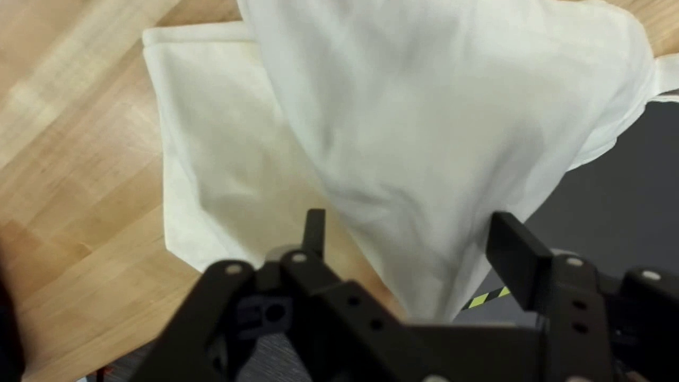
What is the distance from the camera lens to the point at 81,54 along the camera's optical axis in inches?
8.83

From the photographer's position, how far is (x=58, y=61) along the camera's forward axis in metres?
0.227

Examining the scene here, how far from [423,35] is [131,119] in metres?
0.187

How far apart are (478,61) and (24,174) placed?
0.978ft

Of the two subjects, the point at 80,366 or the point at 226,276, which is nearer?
the point at 226,276

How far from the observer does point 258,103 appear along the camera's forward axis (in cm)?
20.8

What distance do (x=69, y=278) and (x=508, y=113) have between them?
13.74 inches

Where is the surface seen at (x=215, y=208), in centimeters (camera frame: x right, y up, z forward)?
(-6.4, -0.9, 19.8)

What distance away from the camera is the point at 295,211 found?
0.210 meters

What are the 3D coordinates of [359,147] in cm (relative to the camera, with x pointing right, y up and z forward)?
(0.8, 1.8, 15.8)

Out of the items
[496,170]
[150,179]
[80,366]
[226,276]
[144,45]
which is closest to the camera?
[226,276]

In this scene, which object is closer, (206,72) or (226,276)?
(226,276)

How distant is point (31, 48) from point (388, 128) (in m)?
0.214

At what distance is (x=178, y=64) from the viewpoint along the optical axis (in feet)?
0.661

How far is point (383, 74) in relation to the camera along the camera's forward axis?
6.30 inches

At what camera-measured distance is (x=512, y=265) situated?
0.144 meters

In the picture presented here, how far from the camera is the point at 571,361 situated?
73 mm

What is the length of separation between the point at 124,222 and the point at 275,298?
225mm

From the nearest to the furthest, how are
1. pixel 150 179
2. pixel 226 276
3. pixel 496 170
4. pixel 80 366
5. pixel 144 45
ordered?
pixel 226 276
pixel 496 170
pixel 144 45
pixel 150 179
pixel 80 366

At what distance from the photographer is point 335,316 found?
0.287 ft

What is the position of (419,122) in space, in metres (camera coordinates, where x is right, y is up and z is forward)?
(0.033, 0.028, 0.159)

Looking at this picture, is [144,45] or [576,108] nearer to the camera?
[576,108]

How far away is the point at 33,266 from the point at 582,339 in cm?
37.9
